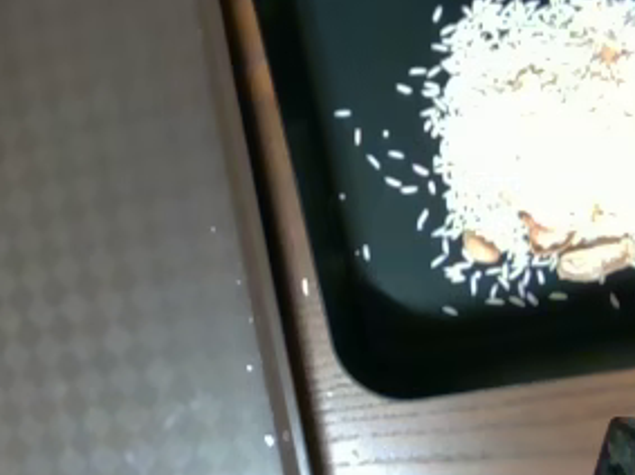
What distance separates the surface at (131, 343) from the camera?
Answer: 32.1 centimeters
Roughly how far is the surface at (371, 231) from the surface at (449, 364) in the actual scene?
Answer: 6.1 centimeters
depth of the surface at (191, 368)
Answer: 31.7 centimeters
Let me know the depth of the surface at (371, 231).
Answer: 30.2 centimeters
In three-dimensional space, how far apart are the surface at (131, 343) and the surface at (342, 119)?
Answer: 13.5 centimeters
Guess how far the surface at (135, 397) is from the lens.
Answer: 32.2 centimeters
